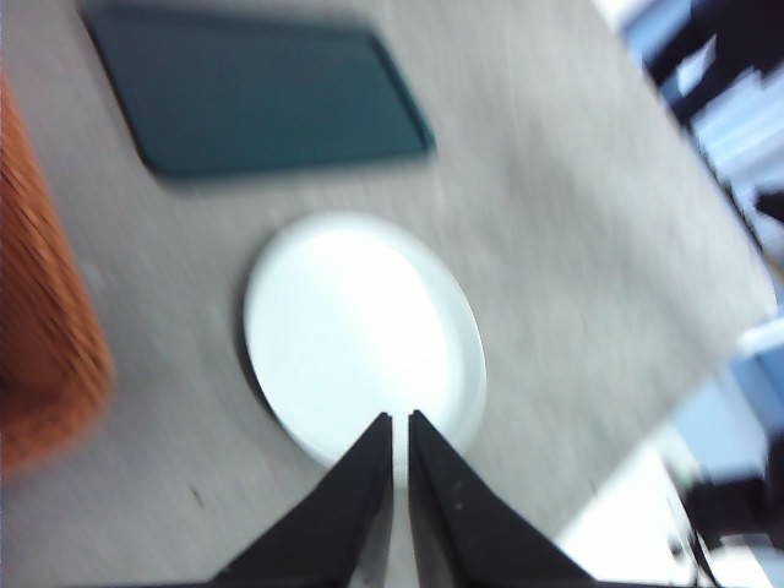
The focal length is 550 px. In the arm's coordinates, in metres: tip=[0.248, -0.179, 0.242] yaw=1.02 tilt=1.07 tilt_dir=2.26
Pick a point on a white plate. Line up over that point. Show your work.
White plate: pixel (360, 325)
Where the gripper would land: (179, 573)
Error right in the image ≈ 0.085 m
Error up in the image ≈ 0.164 m
Image right, in the arm's axes = (cos(yaw), sin(yaw)) = (cos(1.02), sin(1.02)) = (0.523, 0.852)
Image up, in the arm's axes = (-sin(yaw), cos(yaw)) = (-0.852, 0.523)
Move = error right · image right + error up · image up = 0.085 · (0.523, 0.852) + 0.164 · (-0.852, 0.523) = (-0.095, 0.158) m
New position = tip + move = (0.248, -0.179) + (-0.095, 0.158) = (0.153, -0.021) m
Length of the move = √((-0.095)² + 0.158²) = 0.184 m
Lined up before the move (within 0.02 m)? 0.184 ≥ 0.02, so no
